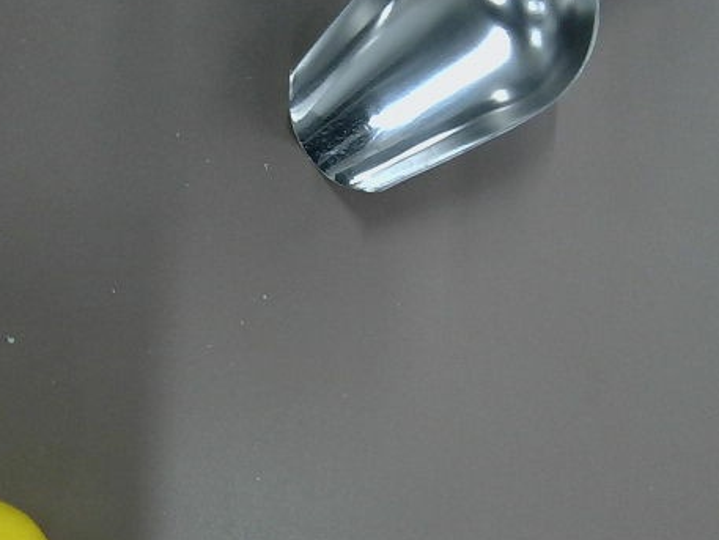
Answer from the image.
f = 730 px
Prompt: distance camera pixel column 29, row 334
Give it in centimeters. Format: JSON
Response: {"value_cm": 33.8}

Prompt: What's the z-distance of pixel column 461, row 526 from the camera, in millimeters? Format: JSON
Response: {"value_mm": 360}

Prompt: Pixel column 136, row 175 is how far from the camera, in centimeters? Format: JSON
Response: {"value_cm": 34.4}

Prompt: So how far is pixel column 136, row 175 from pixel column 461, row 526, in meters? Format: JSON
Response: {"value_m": 0.232}

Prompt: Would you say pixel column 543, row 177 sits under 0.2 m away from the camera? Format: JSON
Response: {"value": false}

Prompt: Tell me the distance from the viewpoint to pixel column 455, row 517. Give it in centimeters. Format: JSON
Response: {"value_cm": 36.0}

